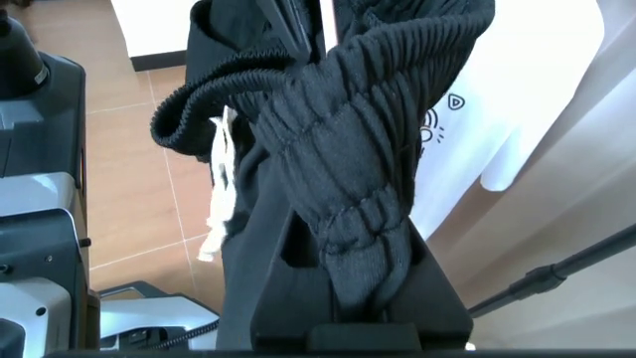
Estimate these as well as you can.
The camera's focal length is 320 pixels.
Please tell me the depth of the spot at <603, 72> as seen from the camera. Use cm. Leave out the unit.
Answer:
52.7
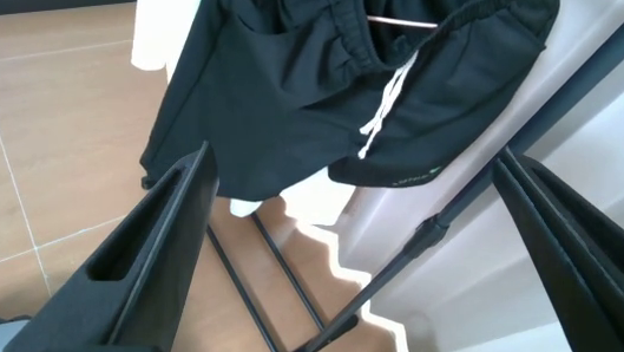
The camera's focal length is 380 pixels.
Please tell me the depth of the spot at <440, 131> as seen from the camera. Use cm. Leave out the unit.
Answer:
56.3
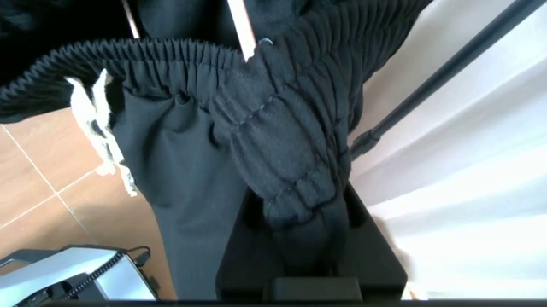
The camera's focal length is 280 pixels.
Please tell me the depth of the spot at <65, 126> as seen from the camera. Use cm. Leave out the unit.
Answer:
118.8
